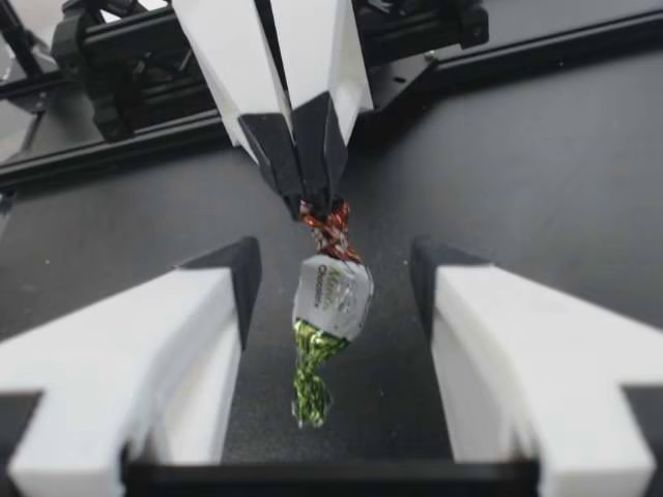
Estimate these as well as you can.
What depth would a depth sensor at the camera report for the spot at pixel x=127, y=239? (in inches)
21.5
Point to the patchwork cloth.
can't see any patchwork cloth
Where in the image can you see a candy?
x=332, y=300
